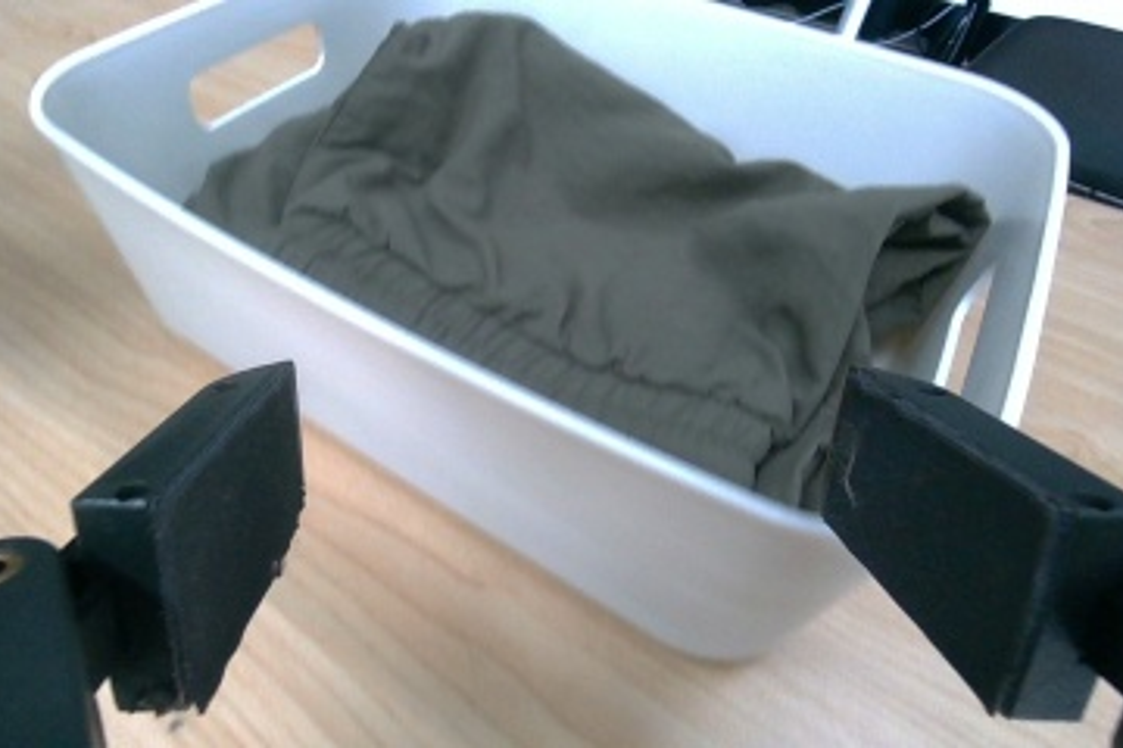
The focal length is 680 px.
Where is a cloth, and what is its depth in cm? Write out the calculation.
Position in the image: (672, 282)
Opposite edges: (334, 102), (868, 344)
Size in the image = sqrt((868 - 334)**2 + (344 - 102)**2) = 586 px
Physical size ~ 20.7 cm
Distance from the camera = focal length * physical size / size in the image = 680 * 20.7 / 586 = 24.0 cm
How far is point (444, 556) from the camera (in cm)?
21.0
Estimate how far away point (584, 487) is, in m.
0.147
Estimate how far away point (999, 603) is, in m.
0.068
